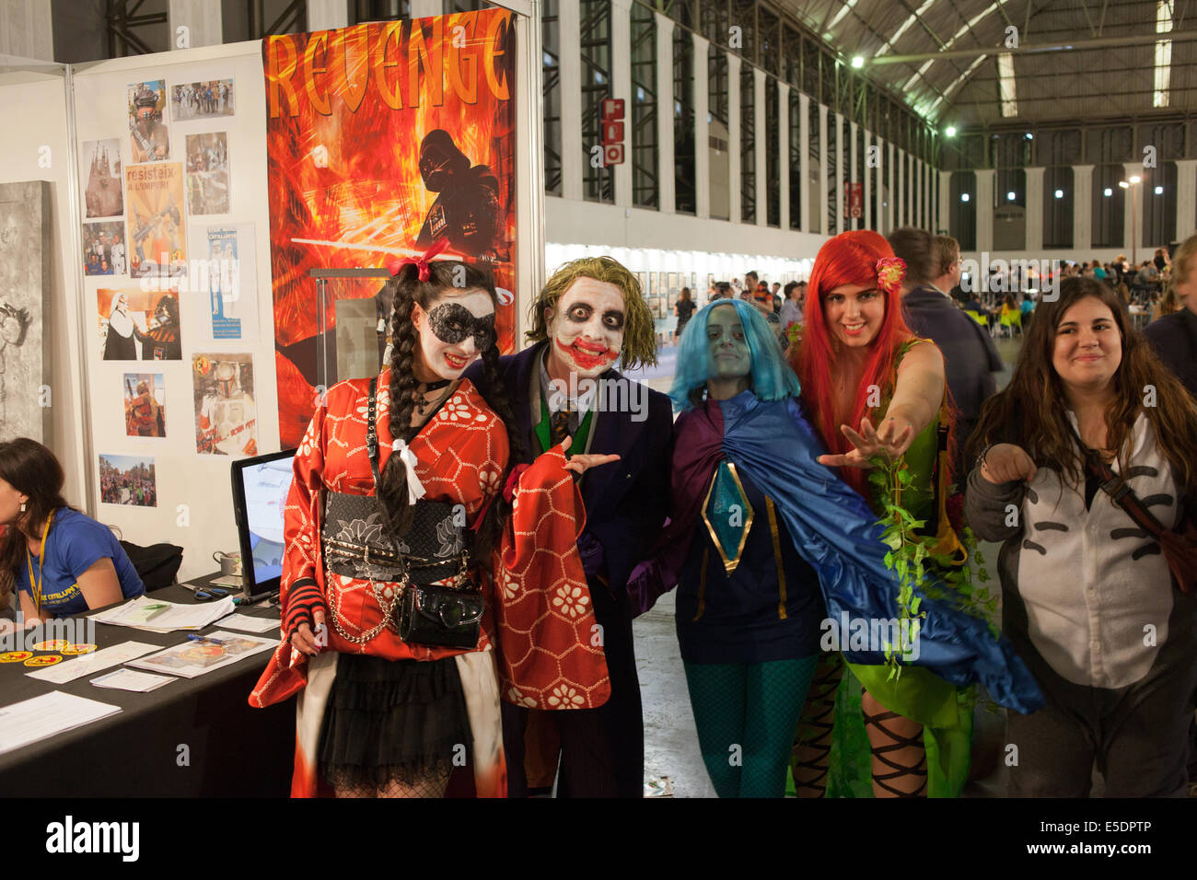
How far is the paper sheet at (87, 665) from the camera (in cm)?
263.1
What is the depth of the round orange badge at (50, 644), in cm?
273.4
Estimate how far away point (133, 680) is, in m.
2.51
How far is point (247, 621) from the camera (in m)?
2.96
